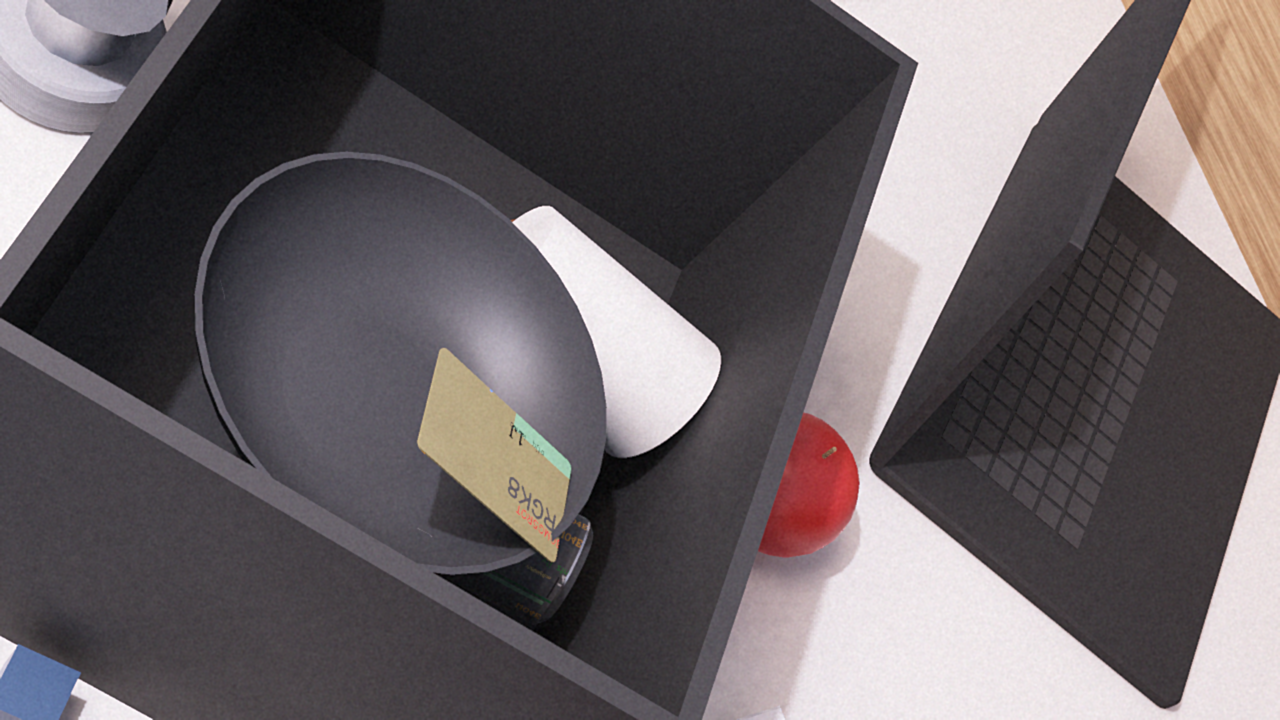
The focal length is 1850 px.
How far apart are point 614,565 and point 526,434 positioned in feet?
0.382

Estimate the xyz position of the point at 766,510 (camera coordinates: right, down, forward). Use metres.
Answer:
(0.051, 0.061, 0.748)

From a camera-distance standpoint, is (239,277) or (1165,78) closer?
(239,277)

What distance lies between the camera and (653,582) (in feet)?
2.622

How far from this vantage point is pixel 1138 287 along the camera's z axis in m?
1.269

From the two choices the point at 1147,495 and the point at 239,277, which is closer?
the point at 239,277

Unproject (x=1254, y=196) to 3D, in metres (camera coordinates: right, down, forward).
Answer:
(0.451, -0.120, 1.355)

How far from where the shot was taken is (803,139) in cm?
97.4

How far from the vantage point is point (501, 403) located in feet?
2.521

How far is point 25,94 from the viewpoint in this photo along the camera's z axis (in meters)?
0.896

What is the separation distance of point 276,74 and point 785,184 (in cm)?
28.1

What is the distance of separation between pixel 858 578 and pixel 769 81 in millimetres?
290

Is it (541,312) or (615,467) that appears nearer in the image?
(541,312)

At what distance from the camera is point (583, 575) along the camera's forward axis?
0.902m

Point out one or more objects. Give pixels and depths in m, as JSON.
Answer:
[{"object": "laptop", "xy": [1091, 386], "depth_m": 1.200}, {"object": "bowl", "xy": [364, 335], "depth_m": 0.806}]

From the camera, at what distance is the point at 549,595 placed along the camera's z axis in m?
0.808

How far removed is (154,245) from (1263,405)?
77.2 centimetres

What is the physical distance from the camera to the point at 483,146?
1049 mm
